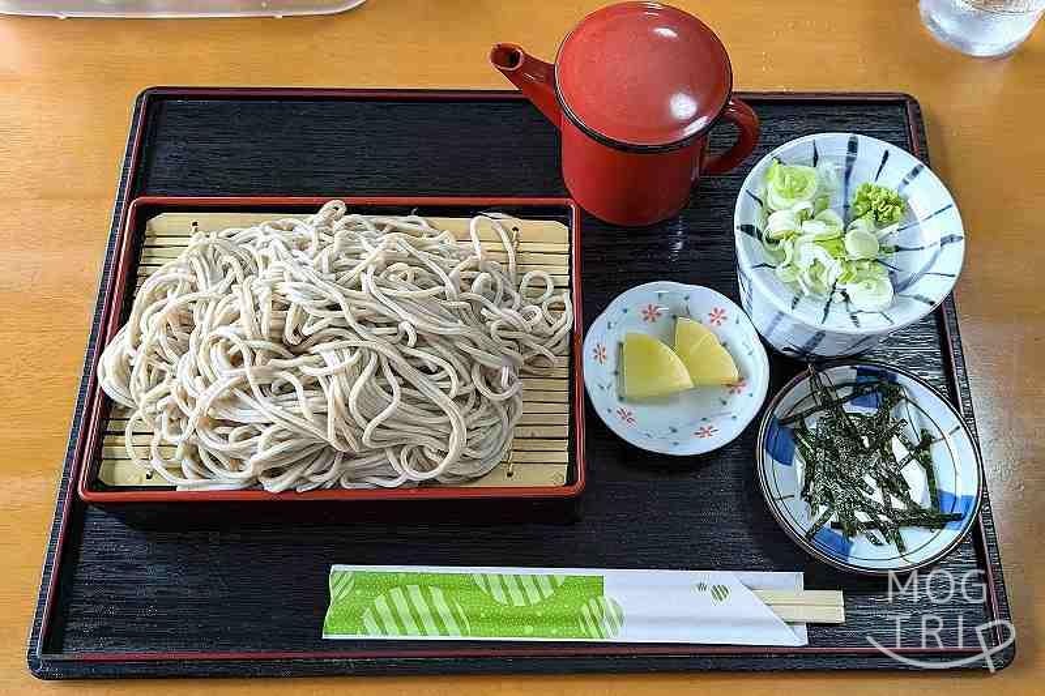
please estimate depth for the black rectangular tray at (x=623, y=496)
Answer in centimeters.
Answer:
57.7 cm or so.
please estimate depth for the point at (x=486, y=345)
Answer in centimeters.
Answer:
57.1 cm or so.
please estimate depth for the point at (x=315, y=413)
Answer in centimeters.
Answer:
54.8 cm or so.
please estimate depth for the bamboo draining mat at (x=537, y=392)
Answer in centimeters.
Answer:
58.2 cm or so.
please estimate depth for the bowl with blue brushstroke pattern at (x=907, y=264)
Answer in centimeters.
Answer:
57.8 cm or so.
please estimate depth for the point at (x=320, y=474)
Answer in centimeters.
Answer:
55.3 cm or so.
